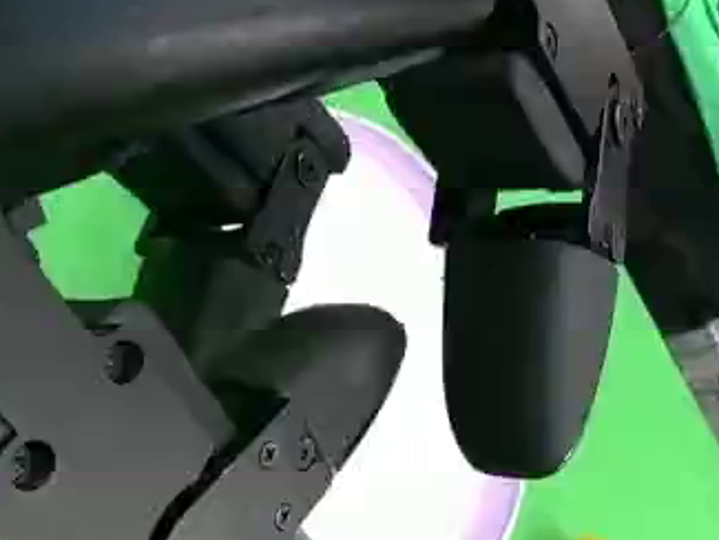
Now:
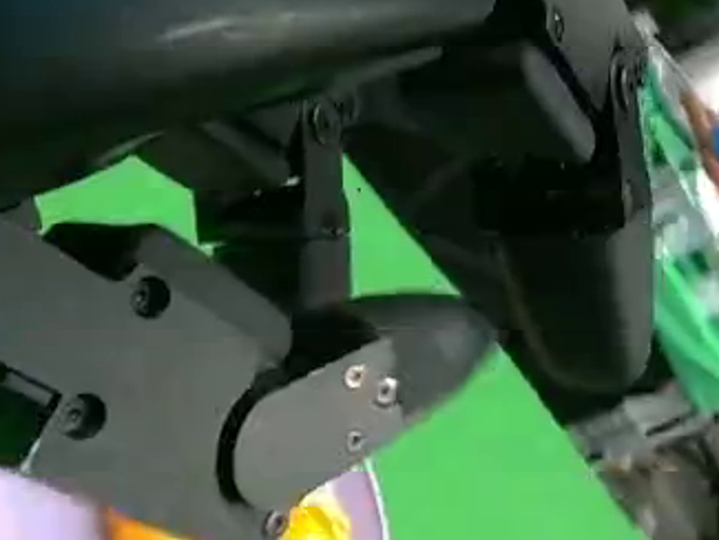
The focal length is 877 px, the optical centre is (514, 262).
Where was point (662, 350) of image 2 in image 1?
out of view
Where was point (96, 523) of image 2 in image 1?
hidden
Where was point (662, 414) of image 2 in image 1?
out of view
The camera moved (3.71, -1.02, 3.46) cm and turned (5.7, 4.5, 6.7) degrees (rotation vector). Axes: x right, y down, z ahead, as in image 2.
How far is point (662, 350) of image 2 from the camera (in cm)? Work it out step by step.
In image 1: out of view, so can't triangulate
Depth by eye ≈ 102.6 cm
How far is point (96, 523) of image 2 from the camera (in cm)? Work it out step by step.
In image 1: hidden, so can't triangulate
Depth by eye ≈ 28.2 cm
